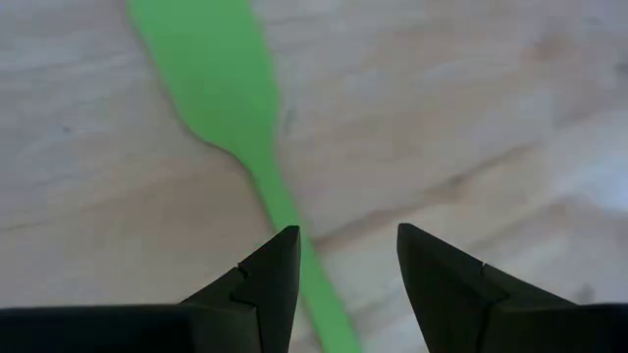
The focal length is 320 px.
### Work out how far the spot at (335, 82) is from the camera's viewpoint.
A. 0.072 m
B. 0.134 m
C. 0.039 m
B. 0.134 m

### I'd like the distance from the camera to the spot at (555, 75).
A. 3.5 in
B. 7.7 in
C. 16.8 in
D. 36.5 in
B. 7.7 in

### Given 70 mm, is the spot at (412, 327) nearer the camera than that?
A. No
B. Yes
A. No

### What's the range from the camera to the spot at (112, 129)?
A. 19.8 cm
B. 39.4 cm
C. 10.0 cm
C. 10.0 cm

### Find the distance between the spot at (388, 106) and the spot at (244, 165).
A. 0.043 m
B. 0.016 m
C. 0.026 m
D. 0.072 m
D. 0.072 m

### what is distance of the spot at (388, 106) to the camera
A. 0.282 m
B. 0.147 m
B. 0.147 m

